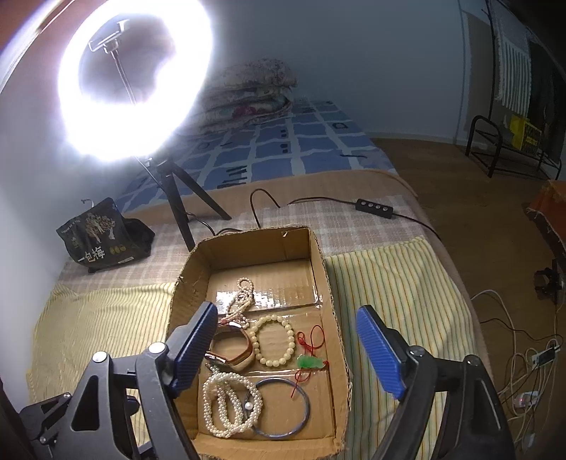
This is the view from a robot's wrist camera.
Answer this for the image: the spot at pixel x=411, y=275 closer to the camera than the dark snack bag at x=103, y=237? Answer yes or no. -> yes
